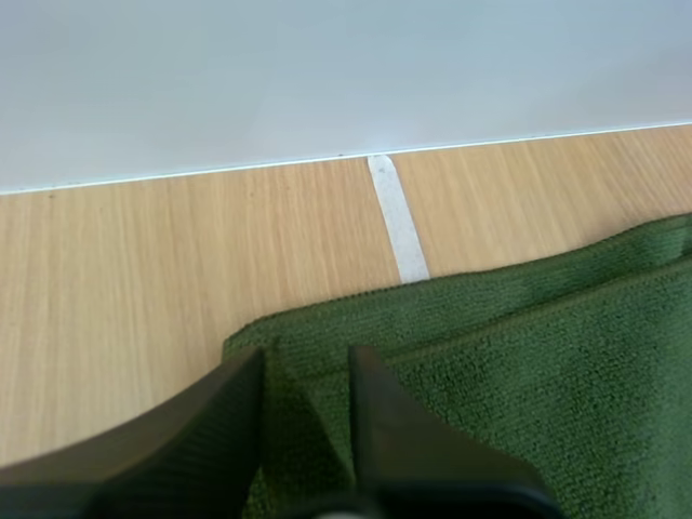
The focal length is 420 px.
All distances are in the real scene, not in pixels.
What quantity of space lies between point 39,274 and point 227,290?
63 mm

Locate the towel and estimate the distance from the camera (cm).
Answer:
[519, 357], 15.1 cm

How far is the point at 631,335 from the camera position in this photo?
0.162 meters

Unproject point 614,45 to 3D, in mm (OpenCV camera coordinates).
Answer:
(91, -73, 144)

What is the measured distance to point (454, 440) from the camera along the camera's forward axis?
66 millimetres

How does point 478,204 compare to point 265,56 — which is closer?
point 265,56

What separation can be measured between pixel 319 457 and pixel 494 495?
3.39 inches

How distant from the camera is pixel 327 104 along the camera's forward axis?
5.62 inches

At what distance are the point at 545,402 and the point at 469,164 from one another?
103mm

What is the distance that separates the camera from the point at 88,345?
138 mm

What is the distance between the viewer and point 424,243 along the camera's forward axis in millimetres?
172

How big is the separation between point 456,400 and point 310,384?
0.158 ft

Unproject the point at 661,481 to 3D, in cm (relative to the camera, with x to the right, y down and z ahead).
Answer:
(10.7, 7.9, 14.5)

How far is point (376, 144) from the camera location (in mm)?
177

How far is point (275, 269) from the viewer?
0.157 metres

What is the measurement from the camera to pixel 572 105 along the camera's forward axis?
0.179 meters

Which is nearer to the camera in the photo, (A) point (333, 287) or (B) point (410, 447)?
(B) point (410, 447)
